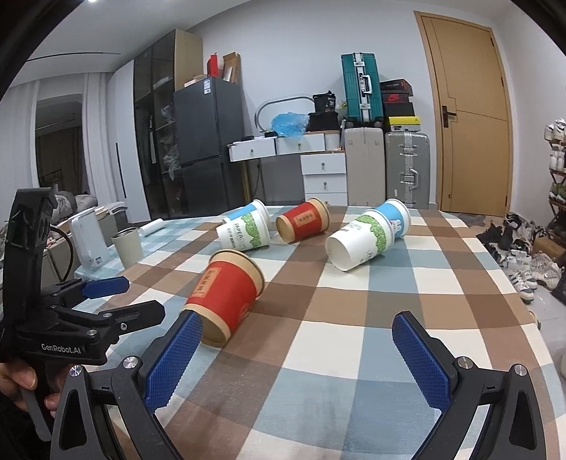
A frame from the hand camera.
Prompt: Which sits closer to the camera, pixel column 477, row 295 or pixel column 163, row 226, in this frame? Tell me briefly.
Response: Looks like pixel column 477, row 295.

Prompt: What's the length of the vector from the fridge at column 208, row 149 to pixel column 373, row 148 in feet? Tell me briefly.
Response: Looks like 5.3 feet.

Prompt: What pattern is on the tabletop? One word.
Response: Checkered

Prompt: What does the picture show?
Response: Several paper cups lie on their sides on a checkered surface in a room with suitcases, drawers and a dark fridge, while a hand holds a black gripper at the left.

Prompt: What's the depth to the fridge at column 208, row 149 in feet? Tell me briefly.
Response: Roughly 7.3 feet.

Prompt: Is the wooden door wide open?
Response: No, it's closed.

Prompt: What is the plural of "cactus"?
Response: The plural of "cactus" is "cacti" or "cactuses".

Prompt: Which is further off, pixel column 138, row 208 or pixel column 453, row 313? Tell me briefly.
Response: Pixel column 138, row 208 is the farther one.

